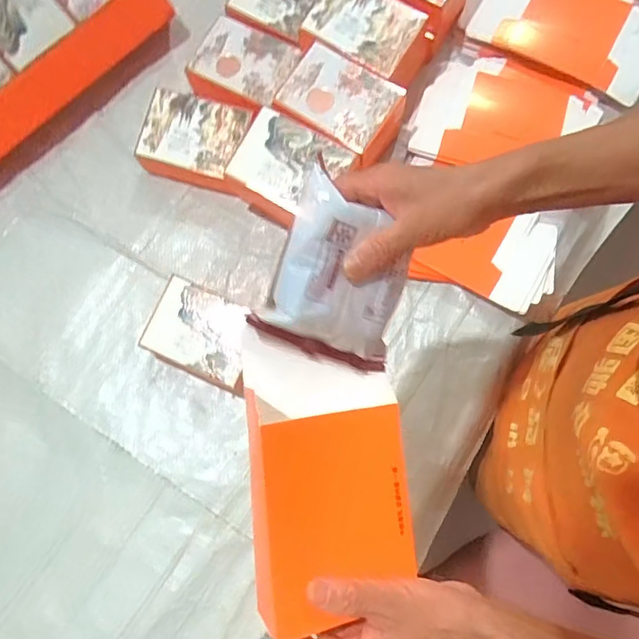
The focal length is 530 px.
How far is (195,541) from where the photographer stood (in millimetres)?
642

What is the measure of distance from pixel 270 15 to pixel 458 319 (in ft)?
1.574

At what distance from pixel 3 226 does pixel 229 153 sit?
31.7 cm

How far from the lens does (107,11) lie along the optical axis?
0.753 m

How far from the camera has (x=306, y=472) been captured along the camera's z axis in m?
0.316

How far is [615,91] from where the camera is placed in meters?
0.711

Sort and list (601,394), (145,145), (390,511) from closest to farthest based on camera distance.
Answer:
(390,511)
(601,394)
(145,145)

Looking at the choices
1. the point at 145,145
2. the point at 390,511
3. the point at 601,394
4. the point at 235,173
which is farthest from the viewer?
the point at 145,145

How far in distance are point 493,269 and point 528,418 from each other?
19.9 centimetres

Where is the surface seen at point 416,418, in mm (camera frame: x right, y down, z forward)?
(121, 123, 642)

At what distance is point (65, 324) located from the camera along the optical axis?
2.364 feet

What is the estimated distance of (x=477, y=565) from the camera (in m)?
0.817

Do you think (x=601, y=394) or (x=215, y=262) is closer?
(x=601, y=394)

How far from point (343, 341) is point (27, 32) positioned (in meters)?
0.633

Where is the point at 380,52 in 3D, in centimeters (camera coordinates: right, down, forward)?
(7.7, -32.6, 67.5)

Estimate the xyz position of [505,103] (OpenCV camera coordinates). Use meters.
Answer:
(0.272, -0.313, 0.779)

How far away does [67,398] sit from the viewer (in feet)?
2.277

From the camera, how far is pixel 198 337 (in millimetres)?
654

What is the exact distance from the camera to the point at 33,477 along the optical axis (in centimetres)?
68.1

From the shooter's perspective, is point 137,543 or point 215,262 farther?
point 215,262

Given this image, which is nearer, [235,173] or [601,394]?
[601,394]

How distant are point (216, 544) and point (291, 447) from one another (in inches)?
15.67

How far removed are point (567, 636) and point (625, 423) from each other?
143 mm
